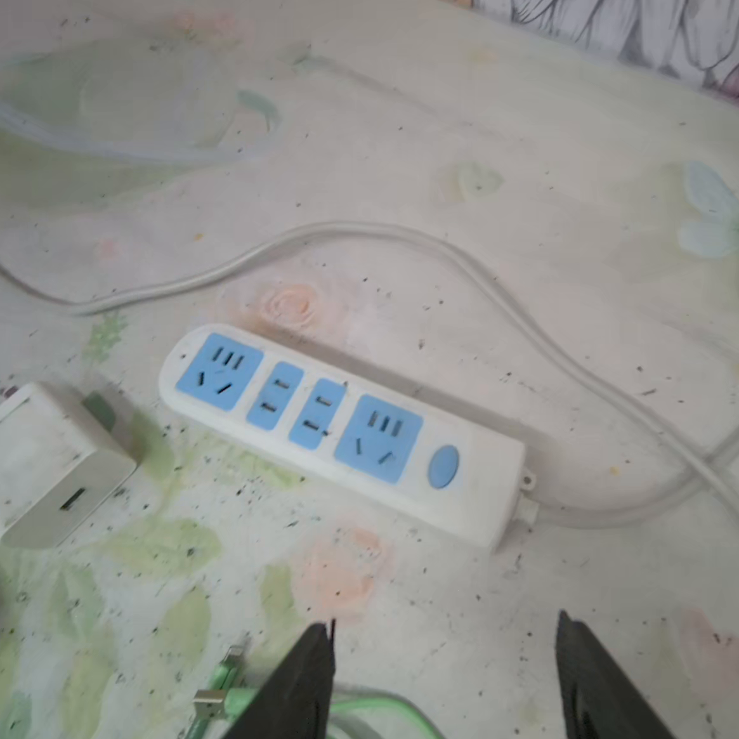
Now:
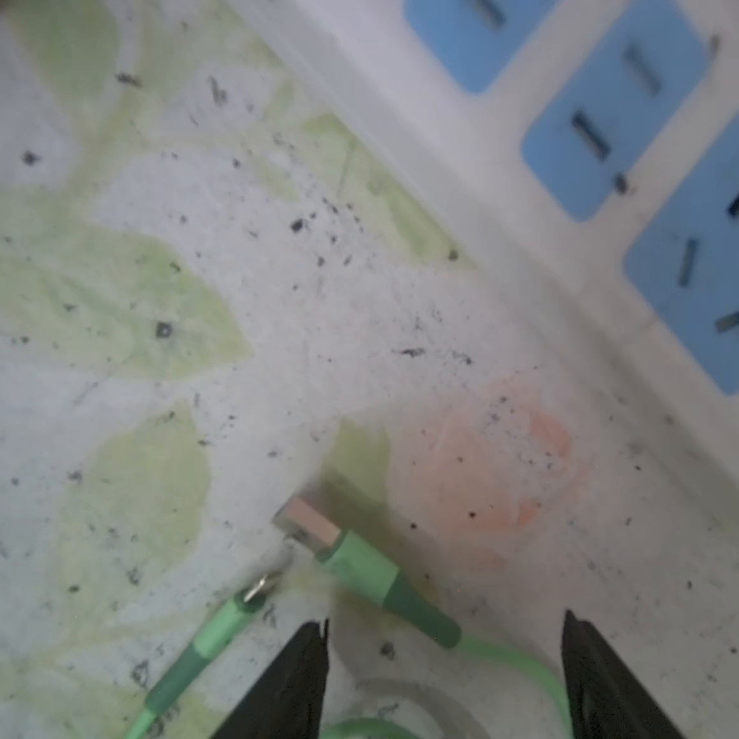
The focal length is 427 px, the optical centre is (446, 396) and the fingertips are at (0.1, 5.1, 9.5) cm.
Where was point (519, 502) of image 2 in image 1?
[360, 578]
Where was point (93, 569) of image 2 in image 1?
[161, 678]
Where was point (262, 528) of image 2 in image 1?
[235, 632]
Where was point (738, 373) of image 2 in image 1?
[395, 474]
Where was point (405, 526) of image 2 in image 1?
[304, 610]
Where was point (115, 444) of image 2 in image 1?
[171, 609]
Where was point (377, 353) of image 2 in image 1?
[277, 530]
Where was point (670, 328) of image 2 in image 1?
[359, 469]
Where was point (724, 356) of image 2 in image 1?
[386, 471]
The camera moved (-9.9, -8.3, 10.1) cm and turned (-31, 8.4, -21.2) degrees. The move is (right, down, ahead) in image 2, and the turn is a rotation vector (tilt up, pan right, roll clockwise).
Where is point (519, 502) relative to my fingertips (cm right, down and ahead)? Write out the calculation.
In image 1: (360, 578)
Lens distortion: small
Without the rotation = (360, 578) rotated by (31, -8.4, 21.2) degrees = (281, 289)
Disparity in x = 281 − 519 = -238 px
Pixels from centre = 281 − 446 = -165 px
Depth = (focal length × move right − pixels from centre × move ahead) / disparity = (427 × (-9.9) − (-165) × 10.1) / (-238) = (-4227.3 − (-1666.5)) / (-238) = -2560.8 / (-238) = 10.8 cm
Right of the camera ≈ 1.8 cm
Down from the camera ≈ 2.5 cm
From the fingertips = (right, down, depth) − fingertips = (1.8, 2.5, 10.8) − (0.1, 5.1, 9.5) = (1.7, -2.6, 1.3) cm
Between the fingers? no
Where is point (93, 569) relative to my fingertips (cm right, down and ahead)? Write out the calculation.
In image 1: (161, 678)
Lens distortion: small, but non-square pixels can throw off triangulation
Depth ≈ 9.3 cm
Right of the camera ≈ -7.7 cm
Down from the camera ≈ 3.5 cm
From the fingertips = (right, down, depth) − fingertips = (-7.7, 3.5, 9.3) − (0.1, 5.1, 9.5) = (-7.8, -1.6, -0.2) cm
Between the fingers? no
